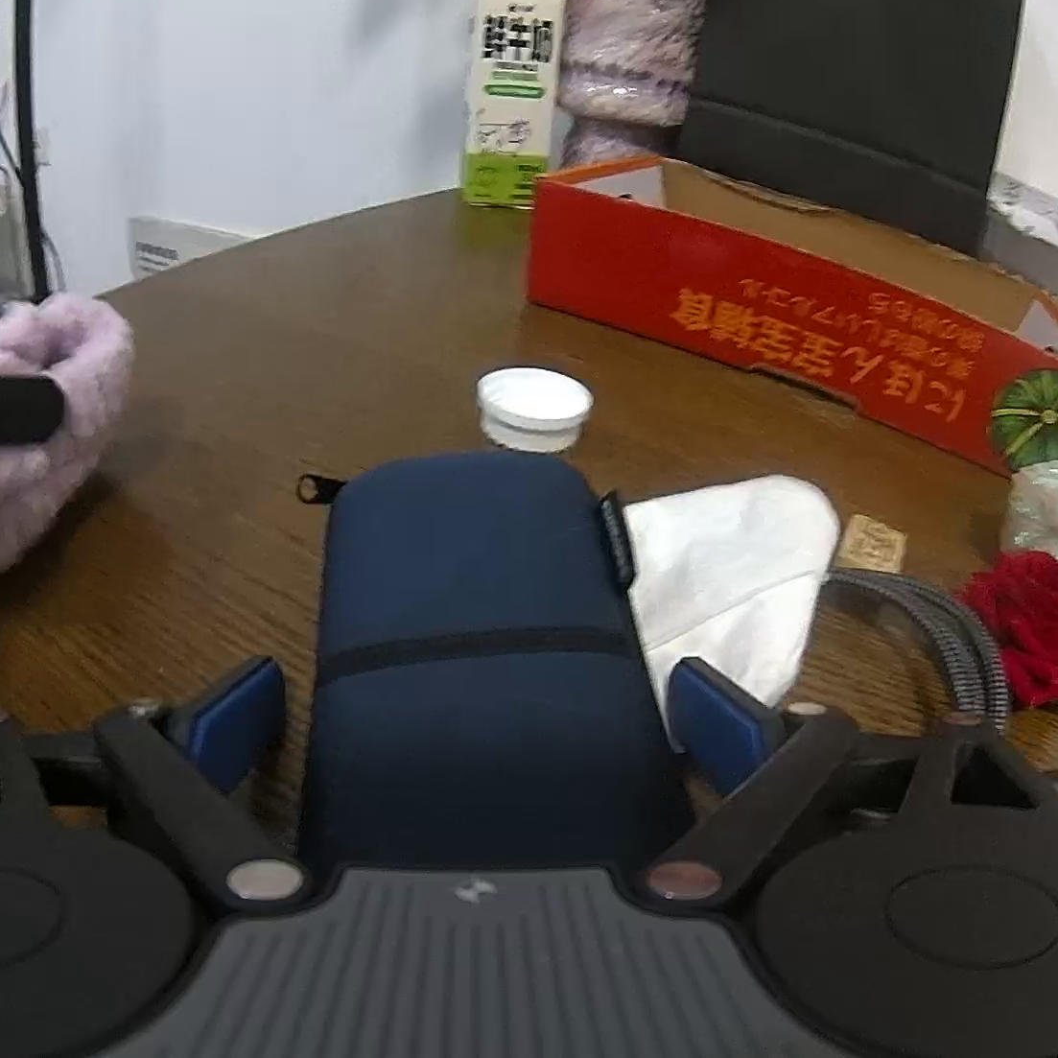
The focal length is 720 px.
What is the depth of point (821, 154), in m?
0.460
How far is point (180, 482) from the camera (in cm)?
23.0
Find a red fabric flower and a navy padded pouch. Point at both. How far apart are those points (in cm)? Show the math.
Red fabric flower: at (1032, 600), depth ≈ 16.4 cm
Navy padded pouch: at (483, 714), depth ≈ 11.5 cm
Gap in the image plane ≈ 16.4 cm
Depth gap = 16.4 - 11.5 = 4.9 cm
Total distance = √(gap in the image plane² + depth gap²) = √(16.4² + 4.9²) = 17.1 cm
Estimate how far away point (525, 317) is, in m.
0.373
